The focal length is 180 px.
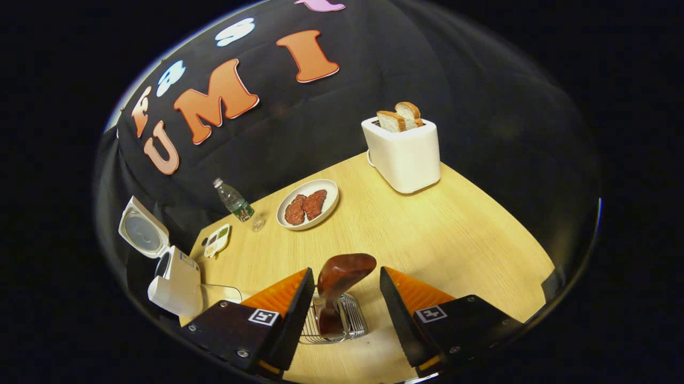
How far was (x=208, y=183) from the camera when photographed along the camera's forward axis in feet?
2.155

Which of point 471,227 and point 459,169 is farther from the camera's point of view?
point 459,169

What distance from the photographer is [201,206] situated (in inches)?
29.54

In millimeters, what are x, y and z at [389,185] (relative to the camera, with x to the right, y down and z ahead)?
(122, -28, 442)

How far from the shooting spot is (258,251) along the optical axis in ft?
1.409

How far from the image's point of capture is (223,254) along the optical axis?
0.478 m

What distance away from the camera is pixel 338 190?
51.9cm

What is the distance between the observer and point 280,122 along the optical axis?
1.843 feet

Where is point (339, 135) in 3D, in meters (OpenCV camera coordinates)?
(-0.018, -0.266, 0.640)

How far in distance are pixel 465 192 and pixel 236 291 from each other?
2.104ft

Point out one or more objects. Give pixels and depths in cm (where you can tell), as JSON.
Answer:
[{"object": "pale wooden tabletop", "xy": [437, 234], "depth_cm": 27.5}, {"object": "dark reddish-brown wooden spoon", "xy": [342, 278]}, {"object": "wire chopstick holder", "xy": [334, 322]}]

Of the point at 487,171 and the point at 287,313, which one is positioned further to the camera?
the point at 487,171

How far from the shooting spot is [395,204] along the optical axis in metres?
0.384

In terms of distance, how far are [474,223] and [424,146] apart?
19.6 cm

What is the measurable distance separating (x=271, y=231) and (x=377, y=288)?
0.373m

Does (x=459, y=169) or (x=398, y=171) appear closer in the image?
(x=398, y=171)

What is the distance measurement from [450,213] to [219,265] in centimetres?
70.5

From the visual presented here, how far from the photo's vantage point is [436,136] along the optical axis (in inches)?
11.28
